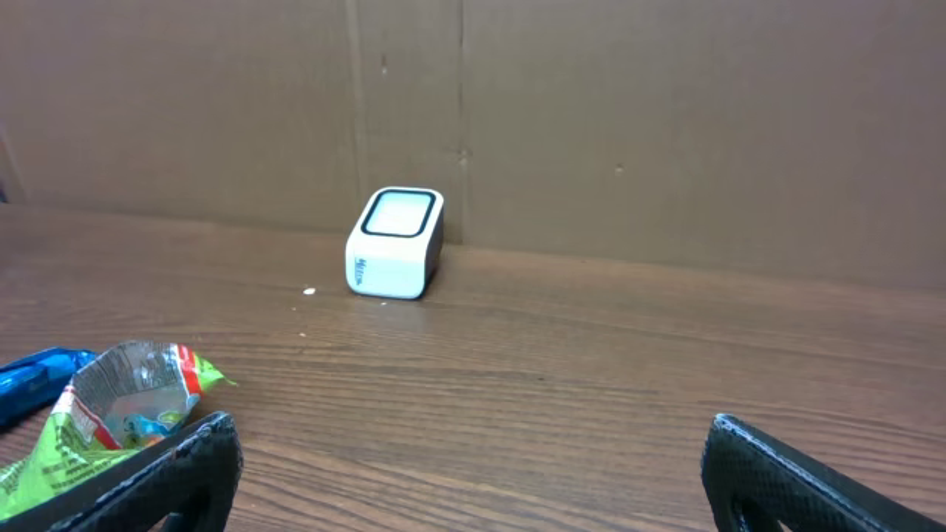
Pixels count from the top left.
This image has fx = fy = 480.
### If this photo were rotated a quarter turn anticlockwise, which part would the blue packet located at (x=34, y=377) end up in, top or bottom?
bottom

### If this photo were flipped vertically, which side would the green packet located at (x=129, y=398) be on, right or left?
left

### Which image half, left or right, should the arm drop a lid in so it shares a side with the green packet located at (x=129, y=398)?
left

